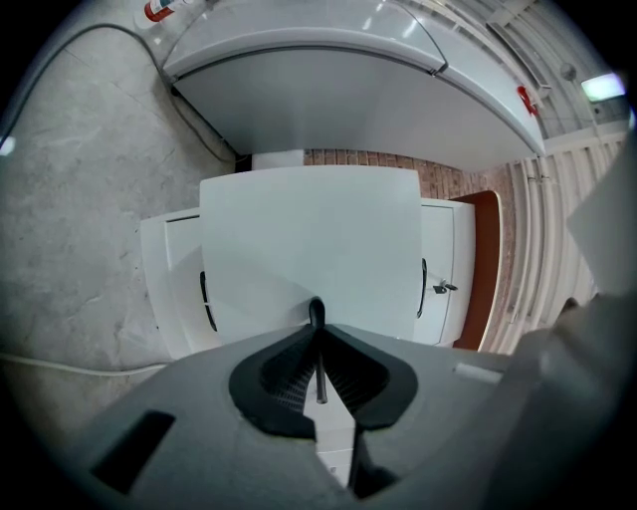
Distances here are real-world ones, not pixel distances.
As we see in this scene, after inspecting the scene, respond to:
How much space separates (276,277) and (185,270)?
21.4 cm

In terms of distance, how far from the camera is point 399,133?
46.9 cm

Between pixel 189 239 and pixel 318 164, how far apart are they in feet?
2.20

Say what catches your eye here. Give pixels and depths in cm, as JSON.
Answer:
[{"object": "drawer", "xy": [185, 274], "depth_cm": 21.2}]

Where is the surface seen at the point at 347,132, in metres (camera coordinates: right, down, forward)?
(0.118, -0.468, 0.501)

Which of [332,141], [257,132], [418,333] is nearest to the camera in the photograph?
[418,333]

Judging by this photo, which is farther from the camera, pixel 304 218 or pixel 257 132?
pixel 257 132

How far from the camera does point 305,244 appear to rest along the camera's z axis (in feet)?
0.40

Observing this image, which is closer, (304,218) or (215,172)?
(304,218)

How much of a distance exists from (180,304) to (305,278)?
281mm

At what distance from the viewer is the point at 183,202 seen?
32.8 centimetres

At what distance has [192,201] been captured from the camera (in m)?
0.37

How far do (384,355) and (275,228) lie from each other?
112 millimetres

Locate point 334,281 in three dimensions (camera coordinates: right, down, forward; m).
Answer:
(0.014, 0.024, 0.123)

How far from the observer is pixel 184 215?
0.20 m

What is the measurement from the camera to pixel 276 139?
0.53m

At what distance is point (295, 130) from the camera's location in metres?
0.48

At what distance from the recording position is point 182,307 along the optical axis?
22.3 centimetres
